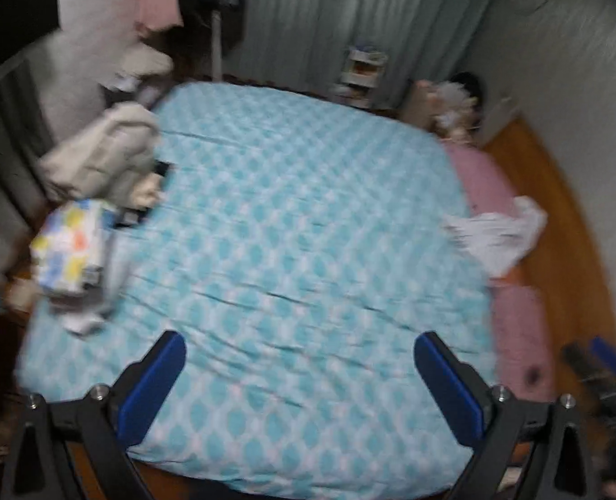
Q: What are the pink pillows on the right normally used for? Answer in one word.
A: Sleeping
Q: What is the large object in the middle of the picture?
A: It is a bed covered with a patterned sheet.
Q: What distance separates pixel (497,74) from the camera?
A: Approximately 134.4 cm.
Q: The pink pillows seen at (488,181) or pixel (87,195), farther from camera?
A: The pink pillows seen at (488,181).
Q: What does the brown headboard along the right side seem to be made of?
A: Wood
